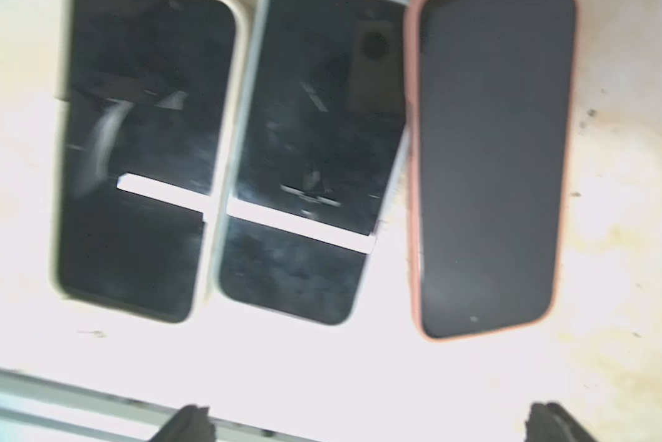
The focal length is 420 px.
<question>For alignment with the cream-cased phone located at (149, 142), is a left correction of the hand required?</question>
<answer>Yes</answer>
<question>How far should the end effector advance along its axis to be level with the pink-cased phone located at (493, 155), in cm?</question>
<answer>11.1 centimeters</answer>
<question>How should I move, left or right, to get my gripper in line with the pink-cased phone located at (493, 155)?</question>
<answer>Right</answer>
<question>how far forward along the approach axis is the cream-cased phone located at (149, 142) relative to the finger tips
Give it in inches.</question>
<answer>4.3 inches</answer>
